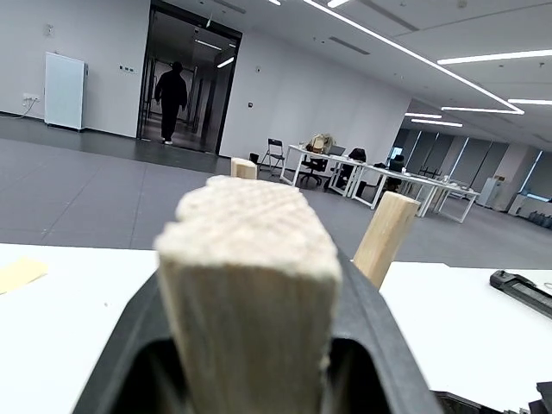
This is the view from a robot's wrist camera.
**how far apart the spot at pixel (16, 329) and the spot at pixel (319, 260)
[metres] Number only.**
0.373

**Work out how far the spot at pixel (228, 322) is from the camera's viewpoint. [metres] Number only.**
0.049

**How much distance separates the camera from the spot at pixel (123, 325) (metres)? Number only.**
0.056

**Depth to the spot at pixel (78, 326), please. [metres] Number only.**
0.298

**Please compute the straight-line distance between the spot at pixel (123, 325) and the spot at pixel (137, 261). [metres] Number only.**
0.433

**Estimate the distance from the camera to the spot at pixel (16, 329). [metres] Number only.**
0.273

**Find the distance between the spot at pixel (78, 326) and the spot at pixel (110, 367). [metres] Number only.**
0.327

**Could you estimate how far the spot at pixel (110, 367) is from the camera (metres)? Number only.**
0.049

